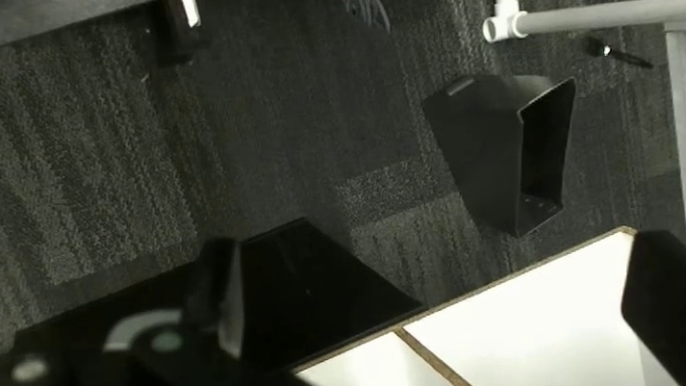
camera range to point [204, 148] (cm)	114.4
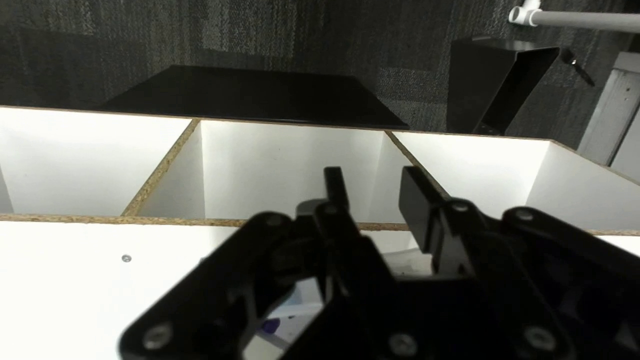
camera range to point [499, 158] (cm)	61.2
